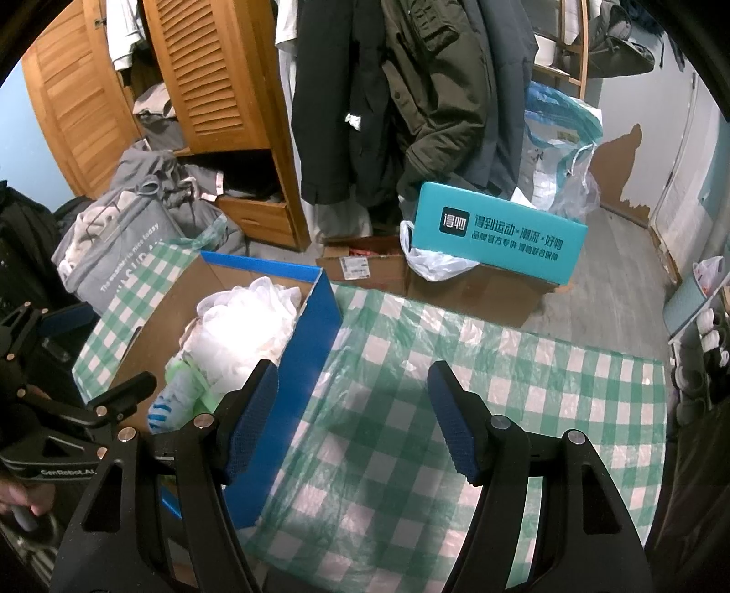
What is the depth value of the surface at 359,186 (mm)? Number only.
589
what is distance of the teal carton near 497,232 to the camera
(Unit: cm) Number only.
46.2
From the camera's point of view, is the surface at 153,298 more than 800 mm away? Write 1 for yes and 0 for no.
0
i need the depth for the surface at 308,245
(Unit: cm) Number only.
104.2
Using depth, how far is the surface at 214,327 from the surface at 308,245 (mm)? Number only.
794
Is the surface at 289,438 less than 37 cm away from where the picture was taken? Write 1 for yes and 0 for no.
1
